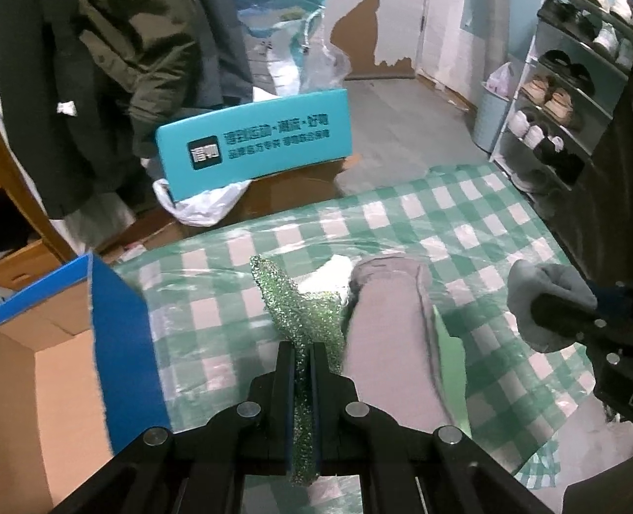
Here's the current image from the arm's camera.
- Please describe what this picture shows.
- A black gripper reaches over a table with a green and white checked cover, on which several cloth items lie, with boxes, hanging clothes and a shoe rack around it.
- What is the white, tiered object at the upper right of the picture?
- It is a rack holding several pairs of shoes.
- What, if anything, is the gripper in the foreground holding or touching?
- A glittery green piece of material
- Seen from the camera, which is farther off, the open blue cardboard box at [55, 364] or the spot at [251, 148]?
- The spot at [251, 148]
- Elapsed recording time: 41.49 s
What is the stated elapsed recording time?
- 41.49 s
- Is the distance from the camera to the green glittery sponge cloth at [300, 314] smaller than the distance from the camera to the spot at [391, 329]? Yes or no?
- Yes
